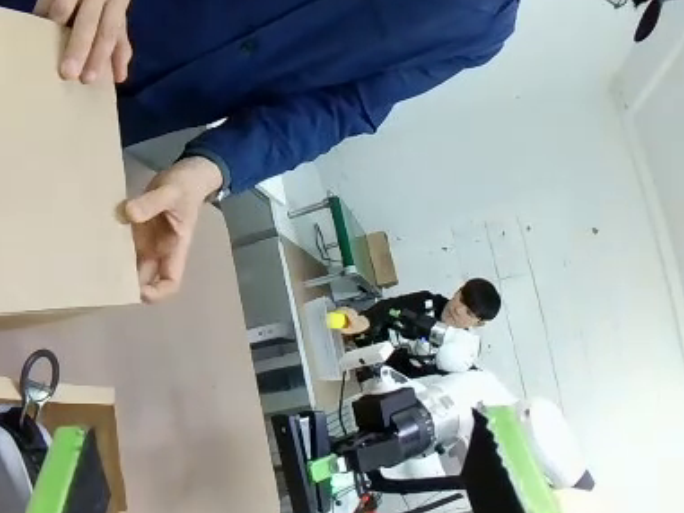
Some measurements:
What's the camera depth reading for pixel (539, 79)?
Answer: I'd say 12.6 ft.
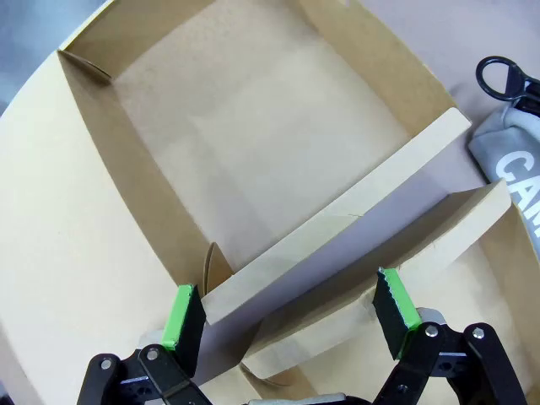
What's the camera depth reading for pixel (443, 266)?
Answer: I'd say 0.5 ft.
